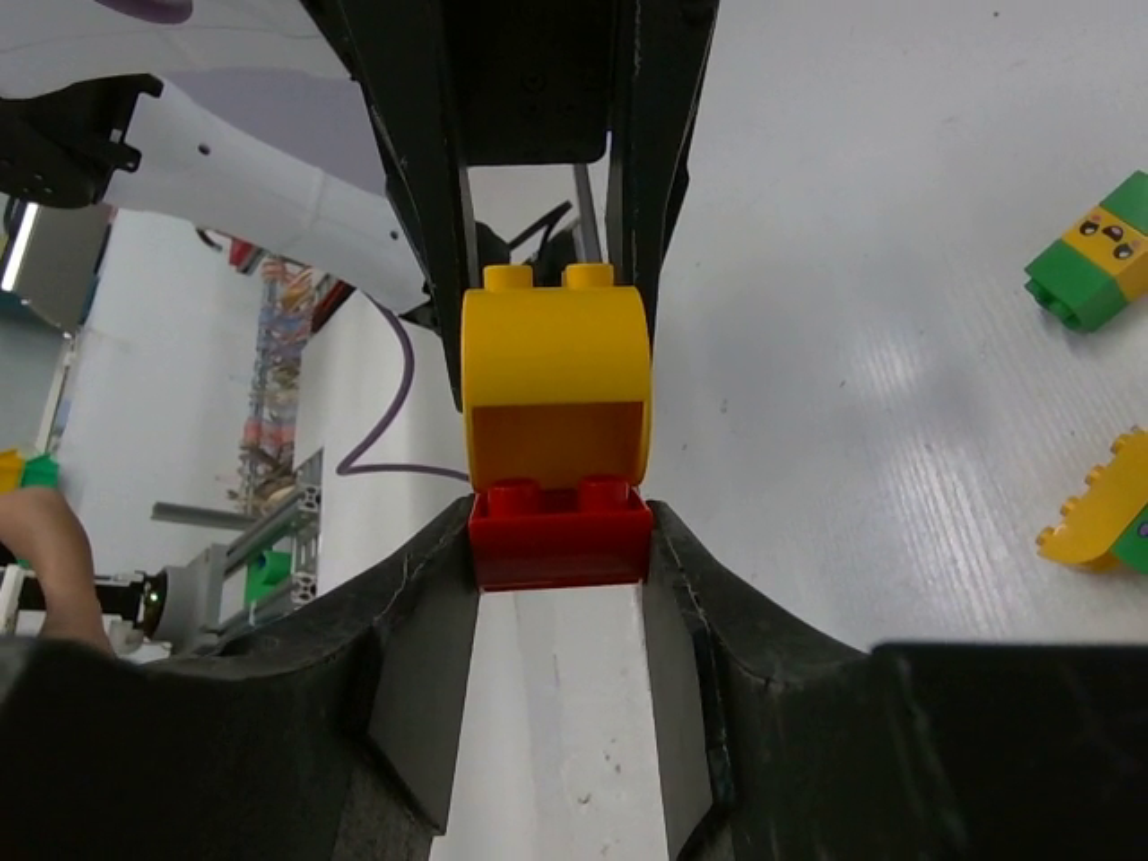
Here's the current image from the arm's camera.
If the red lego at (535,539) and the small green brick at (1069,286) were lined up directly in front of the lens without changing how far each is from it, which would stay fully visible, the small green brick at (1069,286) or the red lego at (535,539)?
the red lego
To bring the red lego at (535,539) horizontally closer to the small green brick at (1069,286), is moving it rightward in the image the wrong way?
no
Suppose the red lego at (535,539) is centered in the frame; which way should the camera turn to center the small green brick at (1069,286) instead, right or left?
right
